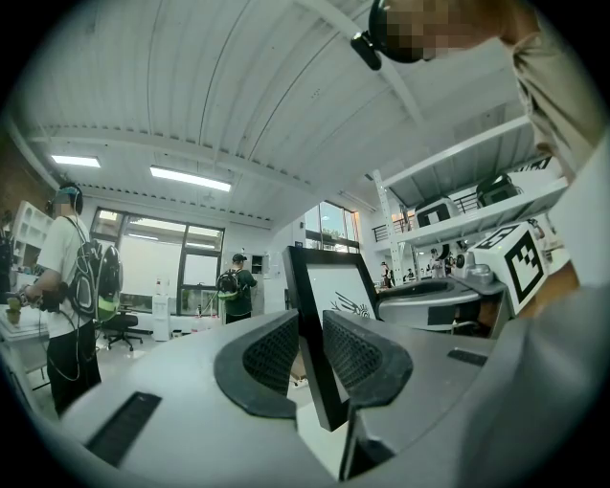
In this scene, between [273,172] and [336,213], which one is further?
[336,213]

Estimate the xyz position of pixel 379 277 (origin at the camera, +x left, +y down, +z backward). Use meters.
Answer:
(-3.941, 1.764, -7.051)

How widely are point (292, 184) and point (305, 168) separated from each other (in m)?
0.342

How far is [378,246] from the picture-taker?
7.408 m

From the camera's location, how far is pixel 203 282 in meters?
3.103

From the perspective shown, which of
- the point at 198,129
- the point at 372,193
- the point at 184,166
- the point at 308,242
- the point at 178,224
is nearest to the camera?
the point at 198,129

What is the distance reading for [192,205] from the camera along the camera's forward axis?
9.746ft

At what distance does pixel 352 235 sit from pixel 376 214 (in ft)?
7.965

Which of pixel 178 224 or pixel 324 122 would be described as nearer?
pixel 324 122

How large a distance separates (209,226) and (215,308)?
211.6 cm

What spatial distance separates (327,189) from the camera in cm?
245.4

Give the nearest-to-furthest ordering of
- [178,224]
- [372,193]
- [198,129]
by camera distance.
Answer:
1. [198,129]
2. [178,224]
3. [372,193]

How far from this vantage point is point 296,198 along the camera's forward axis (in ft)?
10.152

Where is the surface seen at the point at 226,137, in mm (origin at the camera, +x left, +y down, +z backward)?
(1046, -1407, -1523)

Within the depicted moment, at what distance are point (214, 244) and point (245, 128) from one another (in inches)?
116.22

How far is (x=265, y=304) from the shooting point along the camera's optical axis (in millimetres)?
3096

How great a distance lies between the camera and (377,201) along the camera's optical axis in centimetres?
709.2

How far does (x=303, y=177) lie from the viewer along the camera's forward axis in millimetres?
2422

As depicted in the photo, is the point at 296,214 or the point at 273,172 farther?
the point at 296,214

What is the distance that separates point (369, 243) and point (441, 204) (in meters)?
7.000

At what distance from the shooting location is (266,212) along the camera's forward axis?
371.3 cm

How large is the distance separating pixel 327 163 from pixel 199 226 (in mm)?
3422

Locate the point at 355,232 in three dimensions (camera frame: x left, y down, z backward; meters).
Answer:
(-2.632, -0.621, -7.246)
